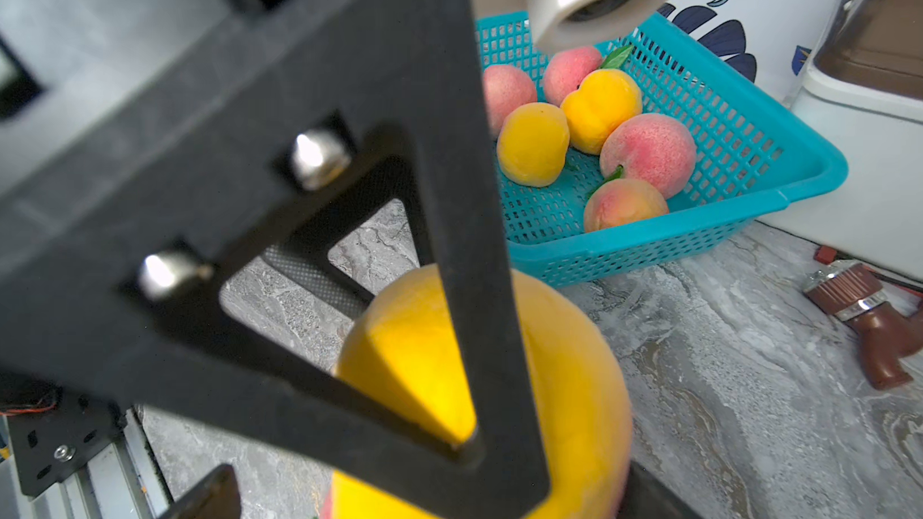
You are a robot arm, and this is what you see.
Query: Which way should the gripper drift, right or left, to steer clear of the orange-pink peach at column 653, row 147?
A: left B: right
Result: A
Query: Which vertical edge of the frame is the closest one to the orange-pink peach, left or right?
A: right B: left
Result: A
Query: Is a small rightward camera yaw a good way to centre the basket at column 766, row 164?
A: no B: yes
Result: B
